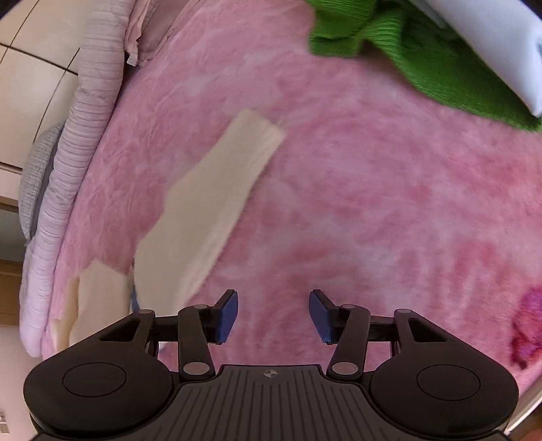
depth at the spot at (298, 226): 7.6 inches
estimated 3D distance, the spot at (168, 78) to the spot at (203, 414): 19.2 inches
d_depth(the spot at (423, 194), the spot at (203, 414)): 3.9 inches
